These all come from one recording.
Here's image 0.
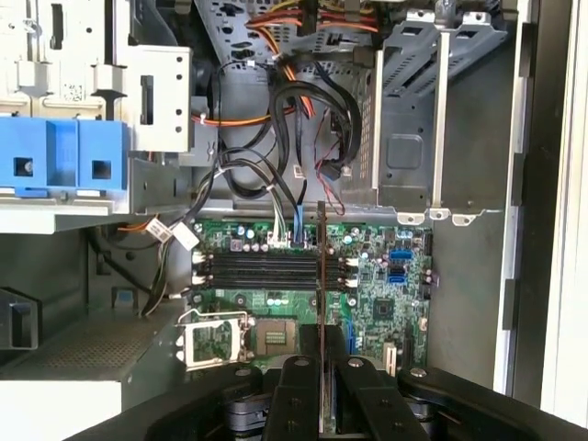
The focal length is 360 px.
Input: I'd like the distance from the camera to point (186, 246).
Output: The camera is 332 mm from point (186, 246).
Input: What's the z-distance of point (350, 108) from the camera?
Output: Depth: 270 mm.
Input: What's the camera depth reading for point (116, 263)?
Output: It's roughly 368 mm from the lens.
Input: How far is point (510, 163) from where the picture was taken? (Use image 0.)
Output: That's 216 mm.
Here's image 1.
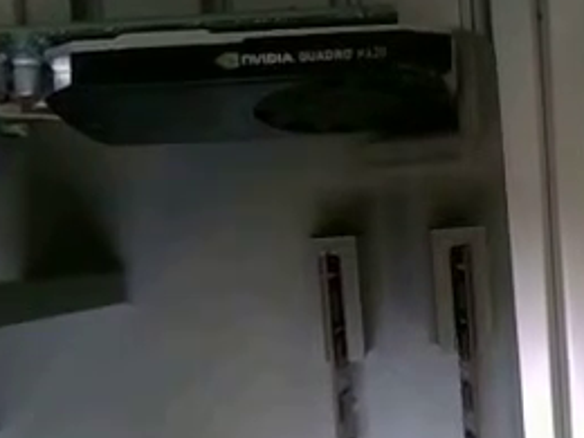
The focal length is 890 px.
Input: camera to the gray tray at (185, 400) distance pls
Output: I'd estimate 277 mm.
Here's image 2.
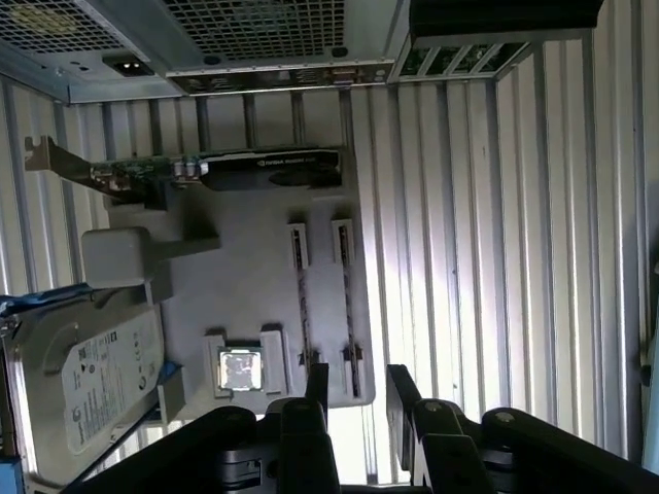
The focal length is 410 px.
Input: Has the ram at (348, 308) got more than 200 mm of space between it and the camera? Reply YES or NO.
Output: YES
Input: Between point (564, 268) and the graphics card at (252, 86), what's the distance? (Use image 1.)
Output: roughly 118 mm
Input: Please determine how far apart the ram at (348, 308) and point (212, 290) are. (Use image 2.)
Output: Estimated: 113 mm.
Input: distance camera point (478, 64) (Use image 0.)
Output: Roughly 282 mm from the viewpoint.
